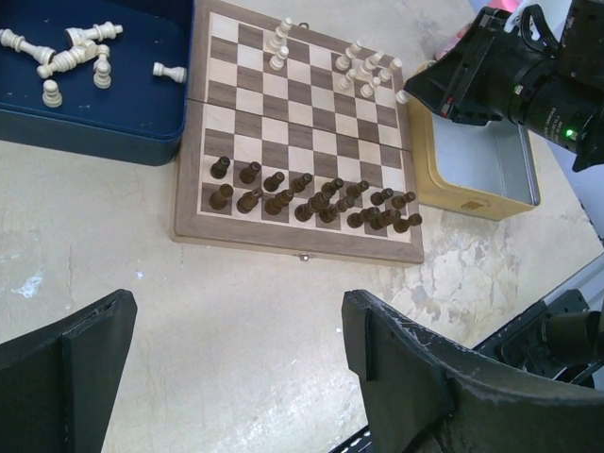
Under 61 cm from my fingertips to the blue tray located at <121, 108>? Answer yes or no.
yes

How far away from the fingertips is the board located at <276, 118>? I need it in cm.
From the fingertips, the distance to the board located at <276, 118> comes to 33.4 cm.

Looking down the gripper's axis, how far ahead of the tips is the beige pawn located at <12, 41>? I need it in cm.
To be level with the beige pawn located at <12, 41>, the gripper must still advance 29.8 cm.

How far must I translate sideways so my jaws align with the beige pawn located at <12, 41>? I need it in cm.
The arm's lateral step to align the jaws with the beige pawn located at <12, 41> is 22.5 cm left.

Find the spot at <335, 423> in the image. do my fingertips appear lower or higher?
In the image, the fingertips appear higher than the spot at <335, 423>.

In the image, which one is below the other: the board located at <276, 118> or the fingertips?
The fingertips appear below the board located at <276, 118> in the image.

